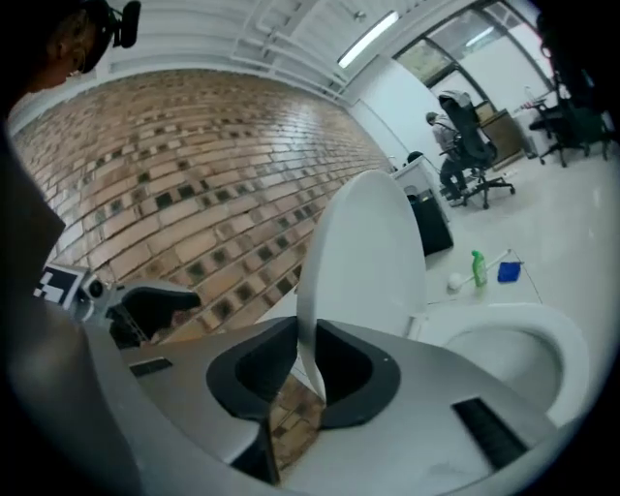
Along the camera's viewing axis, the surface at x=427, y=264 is 40.7 inches out.
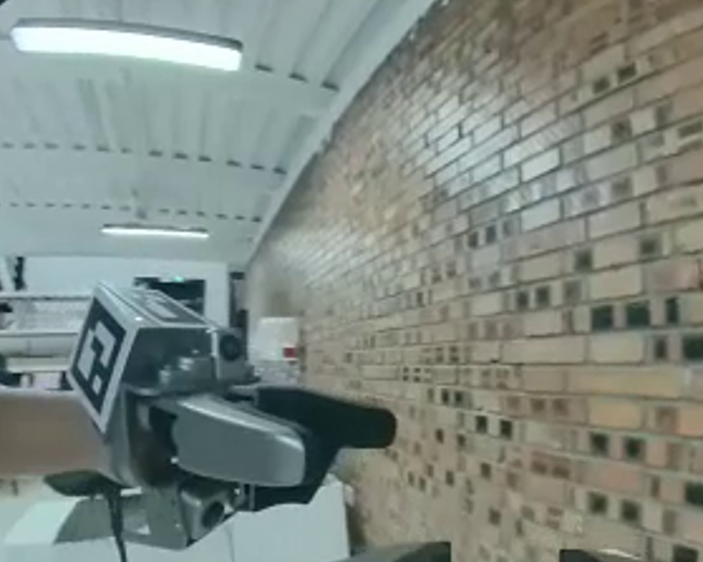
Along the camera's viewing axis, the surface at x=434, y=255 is 46.0 inches out.
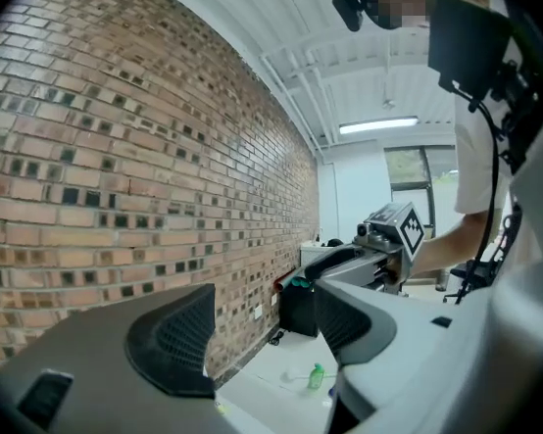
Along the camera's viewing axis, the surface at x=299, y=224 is 73.4 inches out.
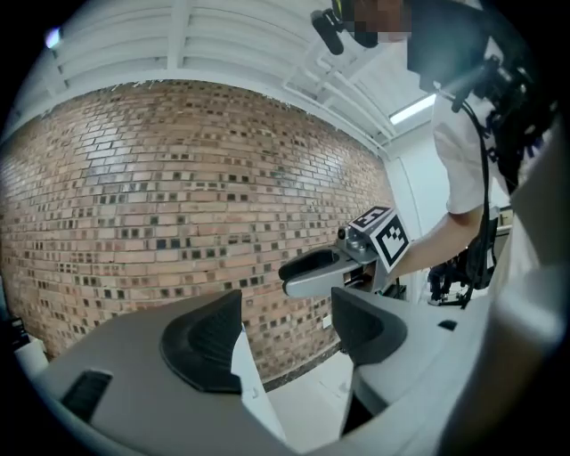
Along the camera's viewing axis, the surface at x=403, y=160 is 75.8 inches out.
